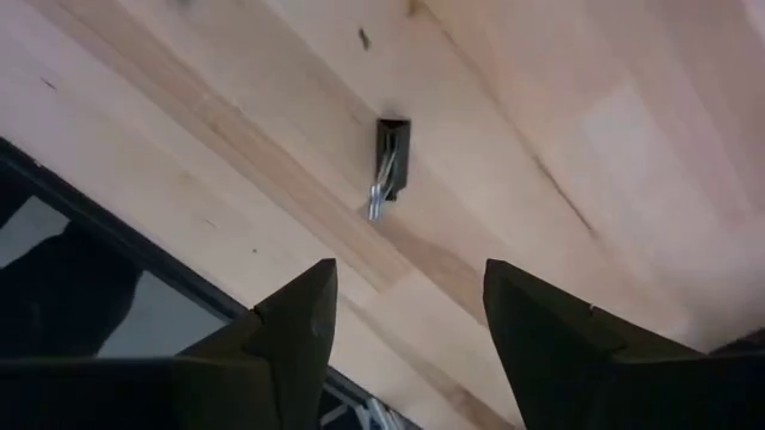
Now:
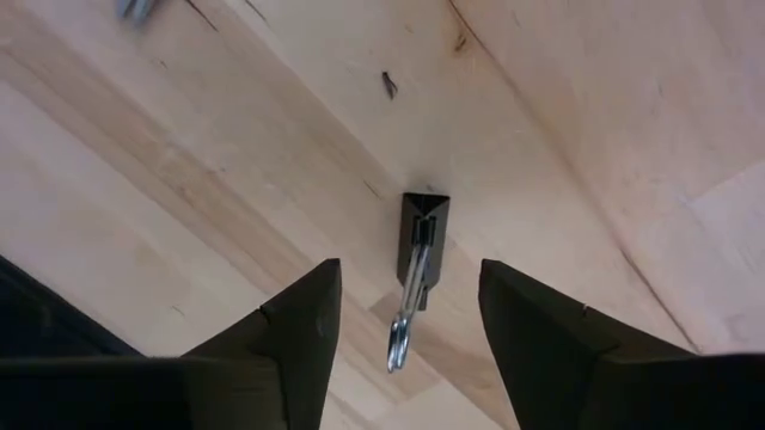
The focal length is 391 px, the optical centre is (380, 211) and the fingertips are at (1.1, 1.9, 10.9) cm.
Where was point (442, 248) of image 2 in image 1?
[407, 159]
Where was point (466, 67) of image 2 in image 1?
[417, 25]
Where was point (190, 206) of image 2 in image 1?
[220, 137]
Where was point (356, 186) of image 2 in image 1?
[344, 116]
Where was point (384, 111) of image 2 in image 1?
[362, 59]
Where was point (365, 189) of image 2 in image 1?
[350, 118]
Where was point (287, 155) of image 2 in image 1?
[292, 93]
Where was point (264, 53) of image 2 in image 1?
[274, 17]
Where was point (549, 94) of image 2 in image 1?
[476, 45]
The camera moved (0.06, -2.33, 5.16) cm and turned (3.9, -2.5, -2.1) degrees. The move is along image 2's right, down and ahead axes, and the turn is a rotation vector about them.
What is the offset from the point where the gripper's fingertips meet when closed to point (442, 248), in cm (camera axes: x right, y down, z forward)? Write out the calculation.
In image 1: (407, 159)
Lens distortion: small
With the camera's turn undone = (407, 159) rotated by (-3.9, 2.5, 2.1) degrees = (425, 187)
Shift in y = 187 - 248 = -61 px
Pixels from centre = 187 - 211 = -24 px
Depth = (focal length * move down - pixels from centre * move ahead) / shift = (391 * (-2.33) - (-24) * 5.16) / (-61) = (-911.03 - (-123.84)) / (-61) = -787.19 / (-61) = 12.9 cm
Right of the camera = (x - centre x) * depth / focal length = (442 - 380) * 12.9 / 391 = 2.0 cm
Down from the camera = (y - centre y) * depth / focal length = (248 - 211) * 12.9 / 391 = 1.2 cm
Offset = (right, down, depth) - fingertips = (2.0, 1.2, 12.9) - (1.1, 1.9, 10.9) = (0.9, -0.7, 2.0) cm
Would the fingertips close on that exact spot? no
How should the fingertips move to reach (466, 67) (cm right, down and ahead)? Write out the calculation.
In image 1: (417, 25)
Lens distortion: small
With the camera's turn undone = (417, 25) rotated by (-3.9, 2.5, 2.1) degrees = (439, 57)
Shift in x = 439 - 466 = -27 px
Pixels from centre = 439 - 380 = 59 px
Depth = (focal length * move right - pixels from centre * move ahead) / shift = (391 * 0.06 - 59 * 5.16) / (-27) = (23.46 - 304.44) / (-27) = -280.98 / (-27) = 10.4 cm
Right of the camera = (x - centre x) * depth / focal length = (466 - 380) * 10.4 / 391 = 2.3 cm
Down from the camera = (y - centre y) * depth / focal length = (67 - 211) * 10.4 / 391 = -3.8 cm
Offset = (right, down, depth) - fingertips = (2.3, -3.8, 10.4) - (1.1, 1.9, 10.9) = (1.2, -5.7, -0.5) cm
Would the fingertips close on that exact spot? no
